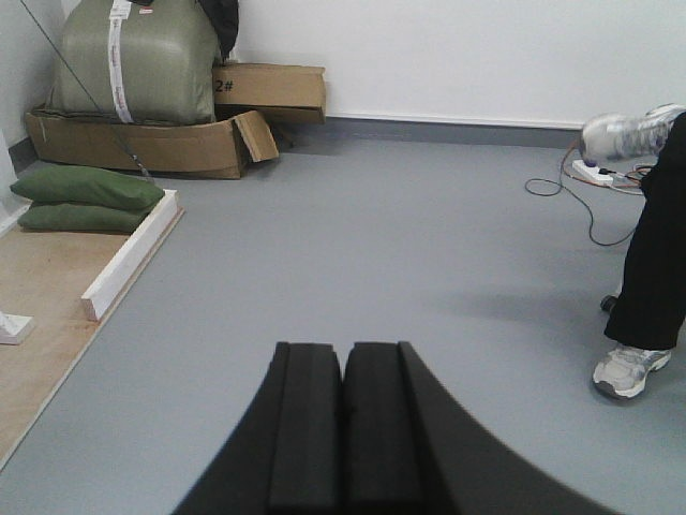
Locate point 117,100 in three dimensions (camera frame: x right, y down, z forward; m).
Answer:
(-0.884, -0.558, 2.126)

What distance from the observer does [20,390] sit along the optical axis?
1.287 metres

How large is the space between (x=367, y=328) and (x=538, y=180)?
51.13 inches

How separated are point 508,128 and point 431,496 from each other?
2.779 m

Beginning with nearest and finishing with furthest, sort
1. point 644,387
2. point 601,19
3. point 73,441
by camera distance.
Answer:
point 73,441 < point 644,387 < point 601,19

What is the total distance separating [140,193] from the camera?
72.87 inches

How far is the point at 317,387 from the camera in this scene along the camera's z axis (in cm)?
11.2

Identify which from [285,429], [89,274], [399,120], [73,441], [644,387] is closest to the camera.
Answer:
[285,429]

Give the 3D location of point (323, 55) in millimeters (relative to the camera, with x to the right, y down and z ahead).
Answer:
(-82, -895, 2569)

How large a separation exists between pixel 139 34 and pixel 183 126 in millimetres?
382

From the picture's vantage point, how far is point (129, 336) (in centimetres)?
147.4

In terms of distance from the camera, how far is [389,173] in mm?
2429

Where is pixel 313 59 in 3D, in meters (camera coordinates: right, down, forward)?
(-0.130, -0.881, 2.588)

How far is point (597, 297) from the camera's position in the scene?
1.663 m

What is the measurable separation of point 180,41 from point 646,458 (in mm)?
2064

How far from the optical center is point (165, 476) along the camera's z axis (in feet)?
3.654

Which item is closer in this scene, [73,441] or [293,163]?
[73,441]

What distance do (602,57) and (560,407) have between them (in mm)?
1813

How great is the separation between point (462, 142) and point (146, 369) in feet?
6.431

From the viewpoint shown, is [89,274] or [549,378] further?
[89,274]

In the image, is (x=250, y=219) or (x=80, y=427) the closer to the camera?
(x=80, y=427)

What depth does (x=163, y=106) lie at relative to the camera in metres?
2.130

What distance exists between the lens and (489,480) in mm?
81
